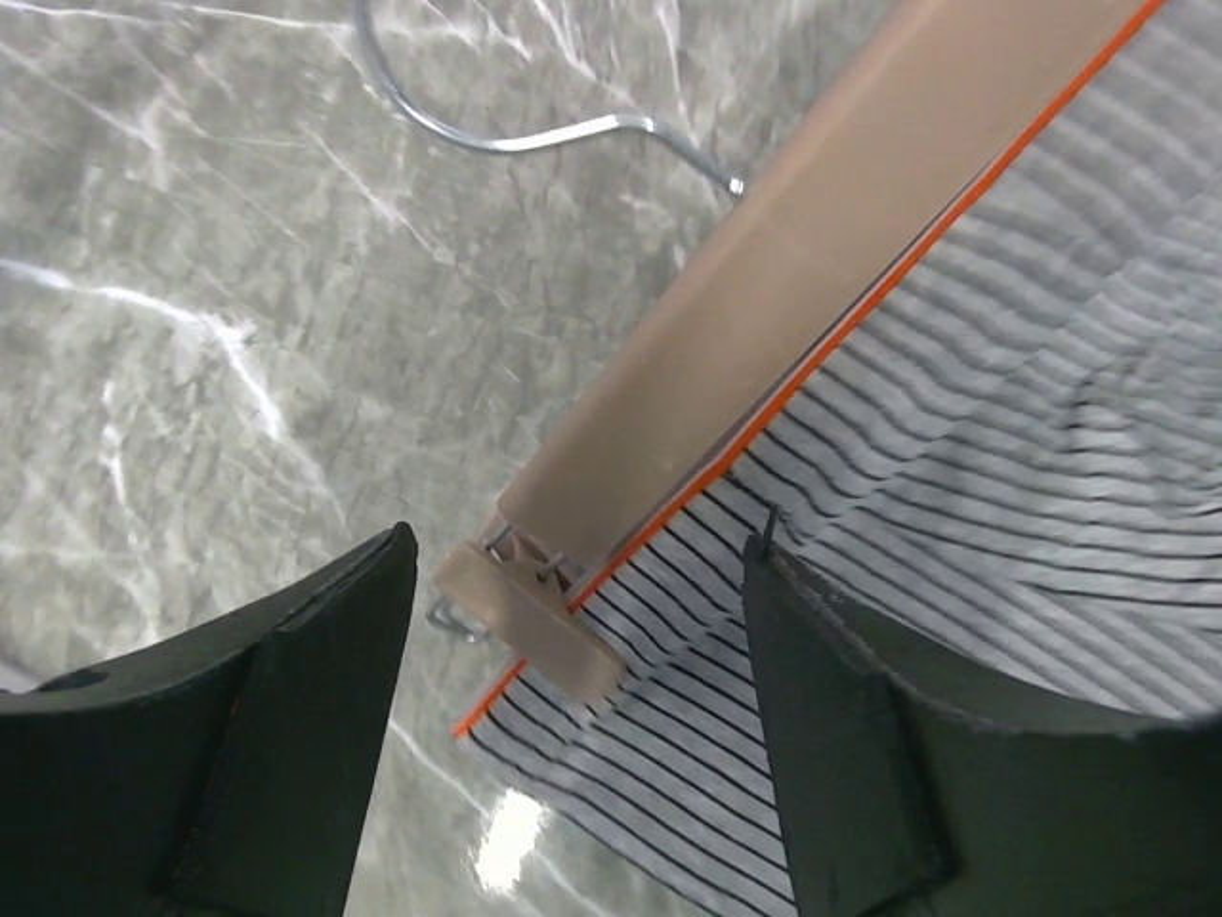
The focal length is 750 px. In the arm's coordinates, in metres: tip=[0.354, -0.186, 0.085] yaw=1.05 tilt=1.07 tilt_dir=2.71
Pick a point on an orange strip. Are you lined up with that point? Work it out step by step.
Orange strip: at (791, 390)
Spot straight below the gripper: (607, 561)
Gap right in the image ≈ 0.044 m
Gap up in the image ≈ 0.037 m
Image right, in the arm's axes = (cos(yaw), sin(yaw)) = (cos(1.05), sin(1.05)) = (0.498, 0.867)
Image up, in the arm's axes = (-sin(yaw), cos(yaw)) = (-0.867, 0.498)
Move = gap right × image right + gap up × image up = 0.044 × (0.498, 0.867) + 0.037 × (-0.867, 0.498) = (-0.010, 0.057) m
Goal = tip + move = (0.354, -0.186) + (-0.010, 0.057) = (0.344, -0.129) m
Distance to move = √((-0.010)² + 0.057²) = 0.058 m
Lined up (within 0.02 m)? 0.058 ≥ 0.02, so no
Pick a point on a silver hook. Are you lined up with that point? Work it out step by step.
Silver hook: at (659, 132)
Spot straight below the gripper: (607, 561)
Gap right in the image ≈ 0.011 m
Gap up in the image ≈ 0.136 m
Image right, in the arm's axes = (cos(yaw), sin(yaw)) = (cos(1.05), sin(1.05)) = (0.498, 0.867)
Image up, in the arm's axes = (-sin(yaw), cos(yaw)) = (-0.867, 0.498)
Move = gap right × image right + gap up × image up = 0.011 × (0.498, 0.867) + 0.136 × (-0.867, 0.498) = (-0.112, 0.077) m
Goal = tip + move = (0.354, -0.186) + (-0.112, 0.077) = (0.242, -0.109) m
Distance to move = √((-0.112)² + 0.077²) = 0.136 m
Lined up (within 0.02 m)? 0.136 ≥ 0.02, so no
